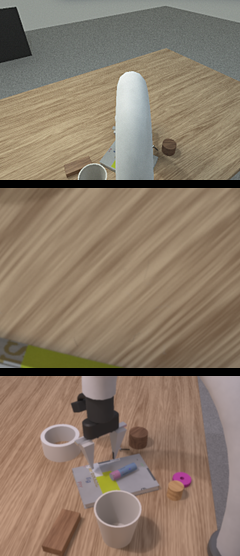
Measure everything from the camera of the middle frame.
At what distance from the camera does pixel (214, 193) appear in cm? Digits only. 11.2
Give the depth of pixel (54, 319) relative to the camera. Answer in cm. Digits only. 12.6
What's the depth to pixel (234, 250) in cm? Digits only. 11.9
